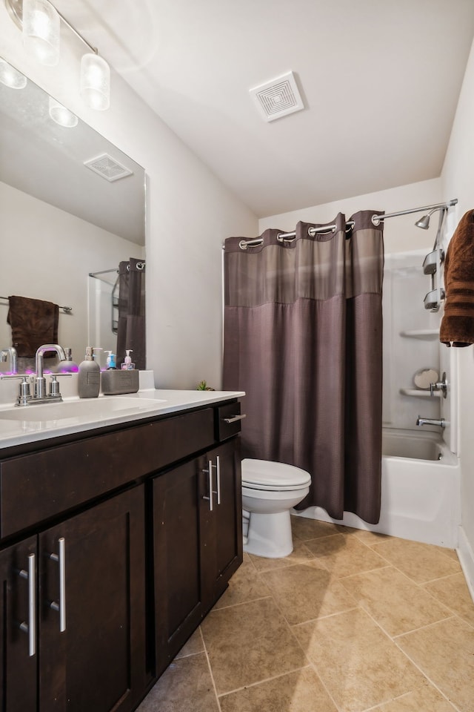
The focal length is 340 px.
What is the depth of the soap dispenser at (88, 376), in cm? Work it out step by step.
Edge pixels: (89, 346), (88, 398)
True span ≈ 20.1 cm
Apparent span = √((89 - 88)² + (398 - 346)²) = 52 px
Depth = focal length × true span / apparent span = 340 × 20.1 / 52 = 131.4 cm
